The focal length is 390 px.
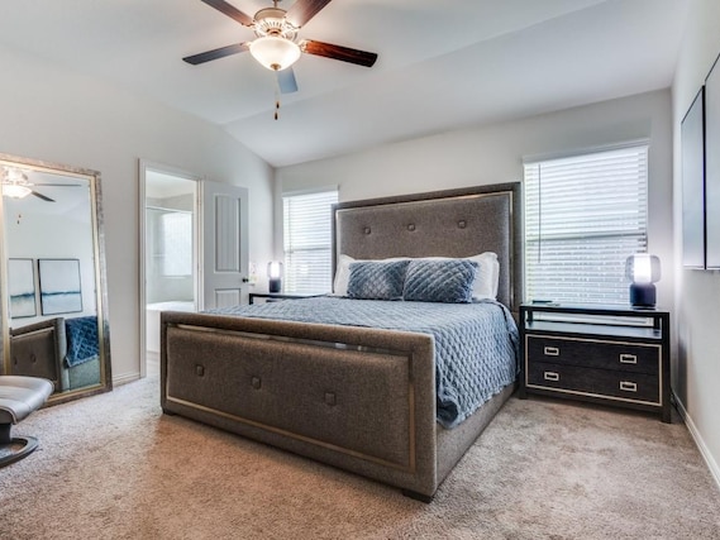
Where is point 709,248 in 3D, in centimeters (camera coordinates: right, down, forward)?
(168, -10, 196)

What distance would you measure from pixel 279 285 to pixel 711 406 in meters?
3.99

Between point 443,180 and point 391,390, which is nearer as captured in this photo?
point 391,390

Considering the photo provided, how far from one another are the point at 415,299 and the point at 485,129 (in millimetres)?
1861

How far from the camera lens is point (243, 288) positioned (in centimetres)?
478

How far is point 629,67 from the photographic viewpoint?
304cm

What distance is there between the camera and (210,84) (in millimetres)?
3499

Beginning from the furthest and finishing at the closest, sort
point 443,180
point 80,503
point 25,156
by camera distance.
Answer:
point 443,180 > point 25,156 > point 80,503

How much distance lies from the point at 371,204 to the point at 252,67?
6.11 feet

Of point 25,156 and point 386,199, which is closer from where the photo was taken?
point 25,156

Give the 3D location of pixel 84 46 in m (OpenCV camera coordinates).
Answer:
(-2.06, -1.67, 2.83)

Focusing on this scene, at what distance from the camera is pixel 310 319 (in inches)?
91.0

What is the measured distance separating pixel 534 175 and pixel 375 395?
2.82 meters

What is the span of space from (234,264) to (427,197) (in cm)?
238

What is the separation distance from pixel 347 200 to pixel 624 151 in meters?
2.74

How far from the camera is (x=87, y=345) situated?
10.6 ft

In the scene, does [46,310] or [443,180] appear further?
[443,180]

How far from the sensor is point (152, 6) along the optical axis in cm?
244

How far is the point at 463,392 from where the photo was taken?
81.2 inches

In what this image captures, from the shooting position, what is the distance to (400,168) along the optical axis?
14.5 ft

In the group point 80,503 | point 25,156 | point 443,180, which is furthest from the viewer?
point 443,180

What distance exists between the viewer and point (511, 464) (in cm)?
210

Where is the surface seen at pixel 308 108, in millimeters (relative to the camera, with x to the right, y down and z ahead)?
(-544, -1686, 4050)
